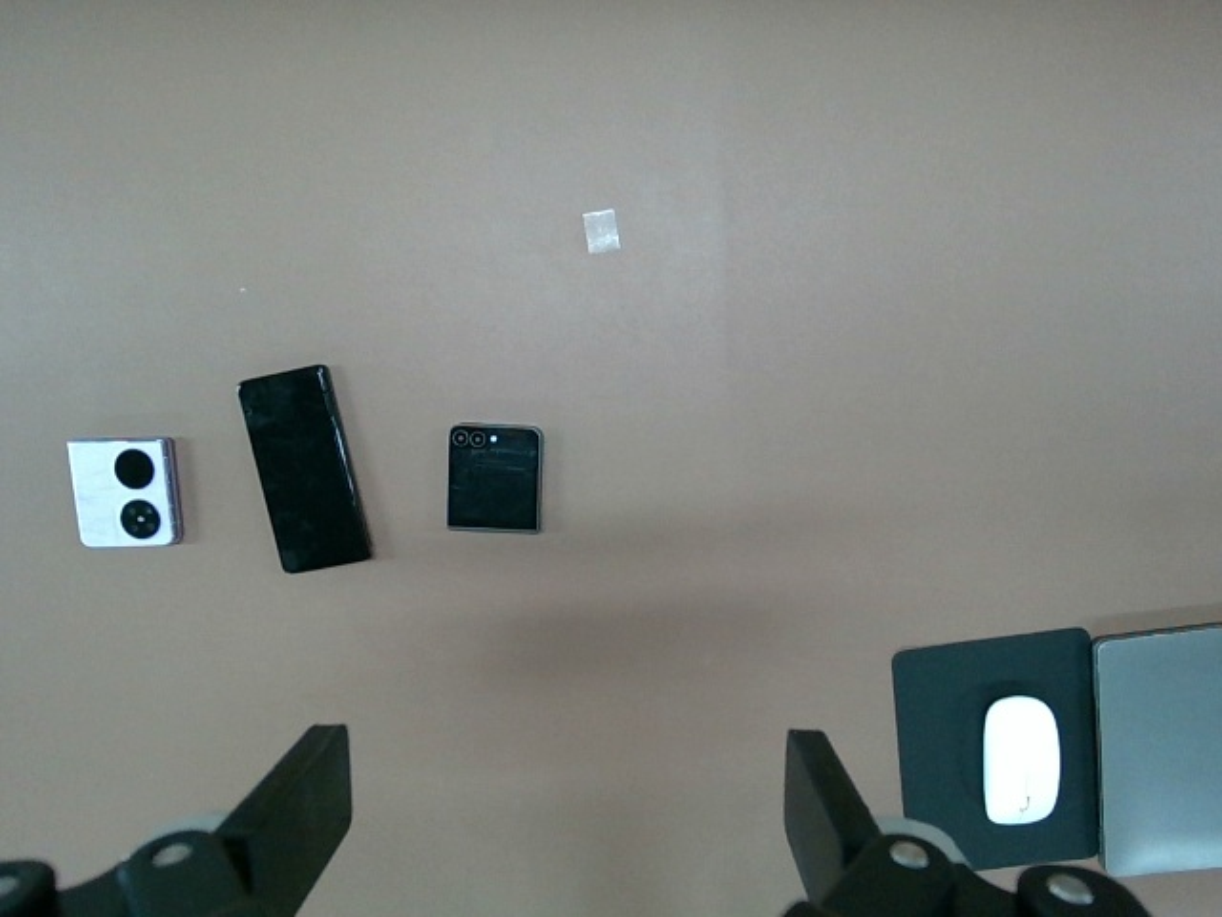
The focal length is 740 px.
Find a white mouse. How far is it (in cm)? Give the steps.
Position in the image: (1020, 759)
Opposite edges: (984, 760), (1060, 760)
Size in pixels = 1060 - 984 = 76 px
True size: about 6.0 cm
Depth = focal length * true size / size in pixels = 740 * 6.0 / 76 = 58.4 cm
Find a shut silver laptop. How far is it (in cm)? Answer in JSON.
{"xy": [1161, 744], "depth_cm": 59.8}
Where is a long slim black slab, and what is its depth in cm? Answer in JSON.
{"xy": [304, 470], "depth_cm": 57.7}
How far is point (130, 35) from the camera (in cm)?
53.7
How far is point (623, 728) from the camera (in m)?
0.613
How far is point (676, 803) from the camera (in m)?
0.622
